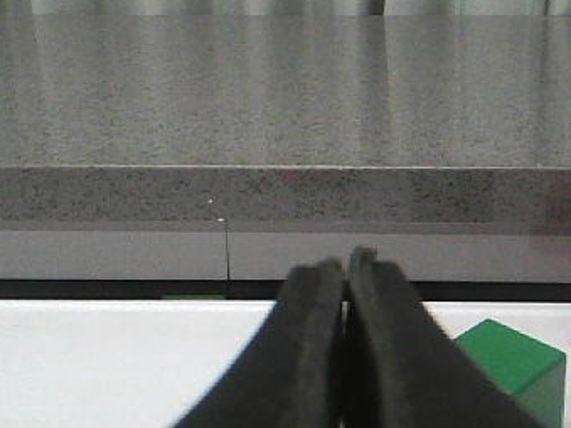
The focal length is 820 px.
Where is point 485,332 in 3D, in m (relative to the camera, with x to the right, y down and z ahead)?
(0.104, 0.061, 0.431)

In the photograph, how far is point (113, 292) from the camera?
600mm

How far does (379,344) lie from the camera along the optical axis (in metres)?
0.096

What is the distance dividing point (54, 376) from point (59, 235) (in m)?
0.111

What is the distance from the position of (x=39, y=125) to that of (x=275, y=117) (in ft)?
0.588

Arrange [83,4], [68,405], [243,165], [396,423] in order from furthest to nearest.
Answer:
[83,4]
[243,165]
[68,405]
[396,423]

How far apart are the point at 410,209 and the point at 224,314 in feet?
0.465

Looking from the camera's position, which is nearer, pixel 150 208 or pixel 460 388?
pixel 460 388

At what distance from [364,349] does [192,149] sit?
1.590 ft

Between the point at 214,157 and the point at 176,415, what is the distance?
17.0 cm

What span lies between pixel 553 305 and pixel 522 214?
0.067 m

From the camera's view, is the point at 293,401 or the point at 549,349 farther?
the point at 549,349

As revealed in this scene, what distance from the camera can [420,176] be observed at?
523 millimetres

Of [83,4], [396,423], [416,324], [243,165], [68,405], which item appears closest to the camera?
[396,423]

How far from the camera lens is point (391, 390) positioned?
8.5 centimetres

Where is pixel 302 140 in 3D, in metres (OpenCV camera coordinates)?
(0.012, -0.052, 0.583)

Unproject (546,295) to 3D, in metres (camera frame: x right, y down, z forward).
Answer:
(0.176, 0.055, 0.557)

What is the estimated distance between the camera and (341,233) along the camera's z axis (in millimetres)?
559

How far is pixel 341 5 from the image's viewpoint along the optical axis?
1092mm

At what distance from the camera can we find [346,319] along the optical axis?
0.389 feet

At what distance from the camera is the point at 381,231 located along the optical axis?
55.4 centimetres

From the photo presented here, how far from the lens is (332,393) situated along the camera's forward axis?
0.097 metres

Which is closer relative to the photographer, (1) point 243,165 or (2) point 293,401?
(2) point 293,401
